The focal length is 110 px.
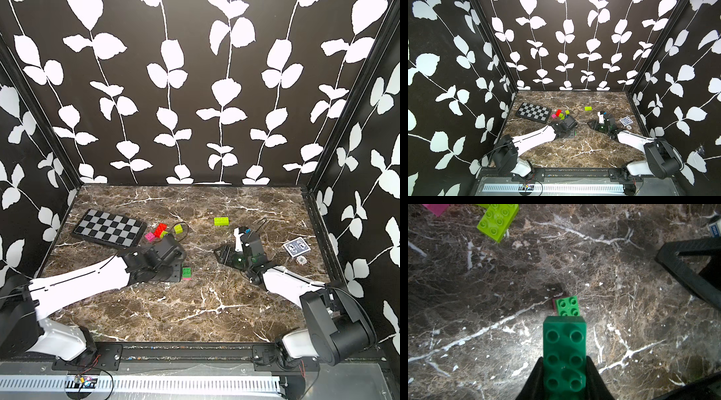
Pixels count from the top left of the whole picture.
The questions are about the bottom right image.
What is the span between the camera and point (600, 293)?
0.215m

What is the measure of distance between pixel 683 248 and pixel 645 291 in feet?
0.460

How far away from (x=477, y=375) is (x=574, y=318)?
7.61 inches

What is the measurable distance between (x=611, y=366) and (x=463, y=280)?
0.299 metres

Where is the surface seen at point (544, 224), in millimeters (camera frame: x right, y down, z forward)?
(-30, -120, 188)

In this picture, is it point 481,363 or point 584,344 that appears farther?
point 481,363

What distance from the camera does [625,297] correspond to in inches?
8.95

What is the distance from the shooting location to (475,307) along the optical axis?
169 millimetres

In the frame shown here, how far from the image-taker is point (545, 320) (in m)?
0.082

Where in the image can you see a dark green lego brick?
[564,339]

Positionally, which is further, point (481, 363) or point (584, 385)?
point (481, 363)

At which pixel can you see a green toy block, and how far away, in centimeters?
[567, 306], 16.0 centimeters

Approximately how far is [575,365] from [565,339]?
1.9 centimetres

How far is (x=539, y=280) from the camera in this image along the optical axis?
0.189 m

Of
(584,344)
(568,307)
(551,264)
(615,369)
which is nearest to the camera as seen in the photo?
(584,344)

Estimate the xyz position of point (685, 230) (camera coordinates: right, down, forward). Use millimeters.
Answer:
(292, -151, 259)

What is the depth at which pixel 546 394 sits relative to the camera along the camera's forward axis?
3.11 inches

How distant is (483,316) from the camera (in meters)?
0.172

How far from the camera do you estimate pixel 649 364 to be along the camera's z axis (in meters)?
0.245
